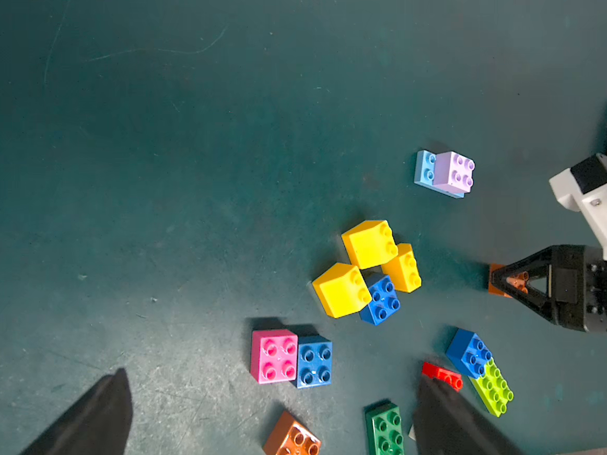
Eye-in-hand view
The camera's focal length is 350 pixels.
If the screen darkens row by row starting at the top, which of the orange brick at (291, 448) or the lilac square brick at (455, 167) goes dark first? Format: JSON Answer: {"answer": "the lilac square brick"}
If someone behind the camera can't find the orange brick at (291, 448), should I say check to the left or right of the lilac square brick at (455, 167)? Format: JSON Answer: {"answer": "left"}
If the orange brick at (291, 448) and the lilac square brick at (455, 167) are sorted by x with reverse=False, which ends up last, the orange brick at (291, 448) or the lilac square brick at (455, 167)? Format: JSON Answer: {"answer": "the lilac square brick"}
